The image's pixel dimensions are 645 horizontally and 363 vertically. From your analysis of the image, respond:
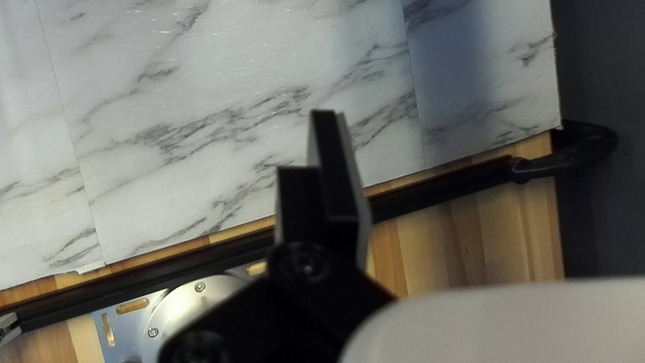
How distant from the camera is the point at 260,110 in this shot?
1.944 ft

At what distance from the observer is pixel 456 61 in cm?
65.5

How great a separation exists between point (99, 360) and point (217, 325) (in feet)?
1.763

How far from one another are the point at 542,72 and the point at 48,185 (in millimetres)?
470

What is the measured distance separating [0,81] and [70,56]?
0.184 ft

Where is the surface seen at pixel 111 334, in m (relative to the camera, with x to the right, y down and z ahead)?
(-0.181, 0.131, 0.590)

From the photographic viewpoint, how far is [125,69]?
0.540 m

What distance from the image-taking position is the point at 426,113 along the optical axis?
656 mm

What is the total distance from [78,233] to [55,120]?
96 mm

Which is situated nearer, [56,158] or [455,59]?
[56,158]

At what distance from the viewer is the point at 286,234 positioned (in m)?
0.119

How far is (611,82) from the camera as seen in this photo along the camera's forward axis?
69.5cm

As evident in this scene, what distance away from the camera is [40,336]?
57.0cm

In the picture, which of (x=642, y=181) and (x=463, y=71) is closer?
(x=463, y=71)

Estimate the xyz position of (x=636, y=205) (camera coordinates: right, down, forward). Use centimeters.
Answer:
(30.4, 2.2, 72.6)

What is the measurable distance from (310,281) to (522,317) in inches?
1.30

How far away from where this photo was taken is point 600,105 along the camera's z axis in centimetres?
71.6

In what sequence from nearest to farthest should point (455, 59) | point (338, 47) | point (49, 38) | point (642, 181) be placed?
point (49, 38), point (338, 47), point (455, 59), point (642, 181)

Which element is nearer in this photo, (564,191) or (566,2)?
(566,2)

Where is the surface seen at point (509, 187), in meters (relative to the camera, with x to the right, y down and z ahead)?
(0.183, 0.004, 0.718)

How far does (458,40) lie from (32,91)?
379mm

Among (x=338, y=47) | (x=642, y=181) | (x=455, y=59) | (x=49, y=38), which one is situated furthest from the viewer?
(x=642, y=181)

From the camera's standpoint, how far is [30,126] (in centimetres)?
52.2
